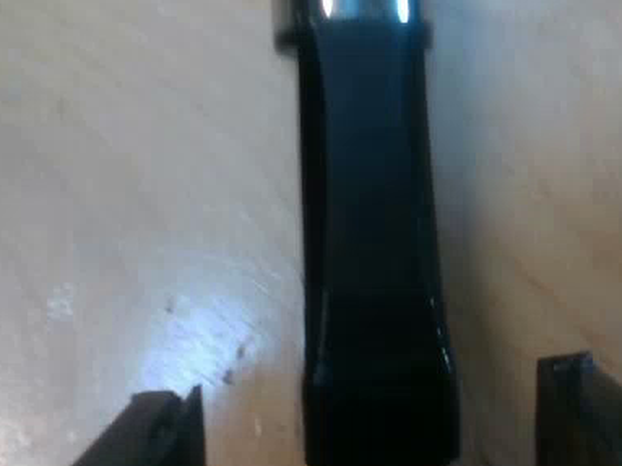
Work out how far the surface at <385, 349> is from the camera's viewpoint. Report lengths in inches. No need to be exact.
6 inches.

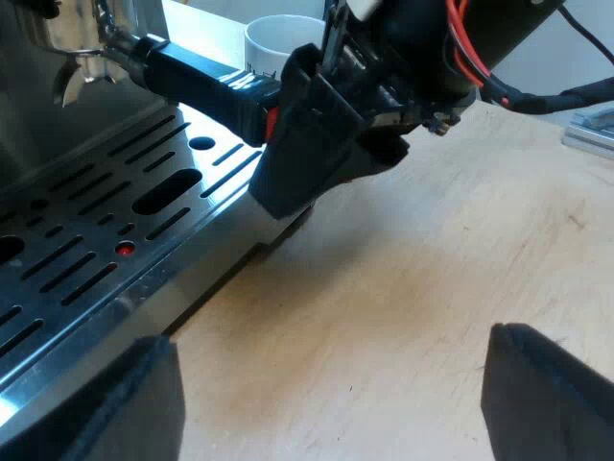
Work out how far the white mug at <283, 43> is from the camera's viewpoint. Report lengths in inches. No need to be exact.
20 inches.

